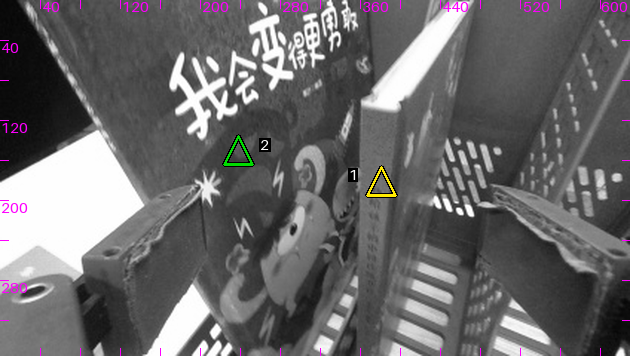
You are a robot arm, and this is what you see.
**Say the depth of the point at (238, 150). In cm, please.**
approximately 16.0 cm

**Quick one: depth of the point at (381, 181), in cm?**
approximately 10.3 cm

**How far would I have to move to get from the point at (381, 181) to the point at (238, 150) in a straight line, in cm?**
approximately 8.3 cm

